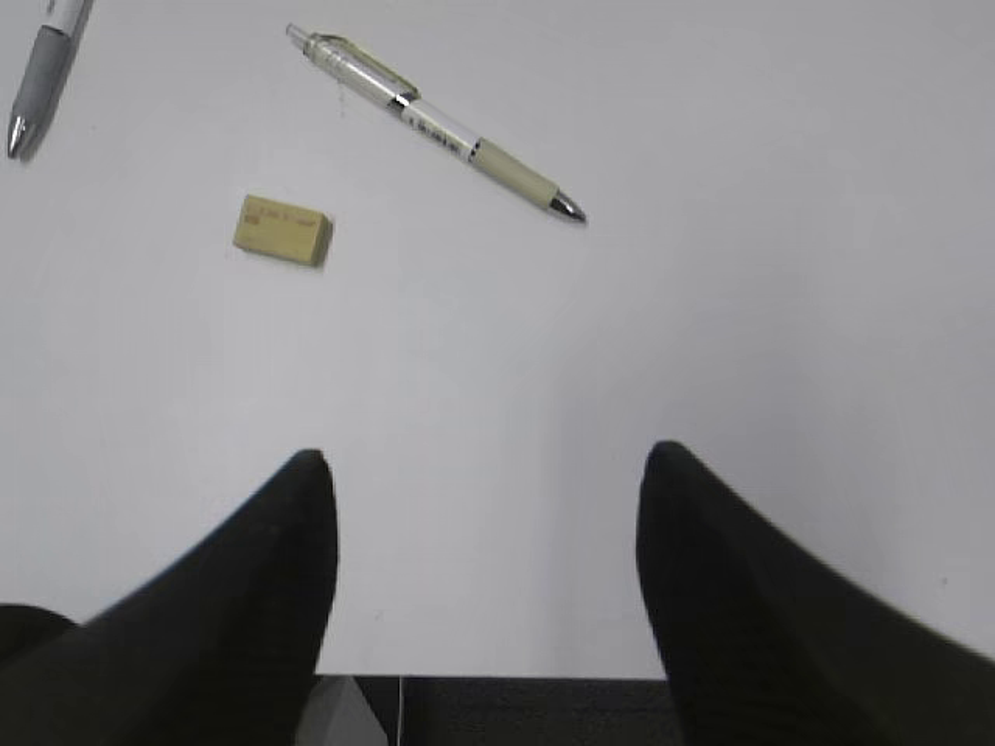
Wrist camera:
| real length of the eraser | 35 mm |
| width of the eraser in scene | 22 mm |
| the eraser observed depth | 305 mm |
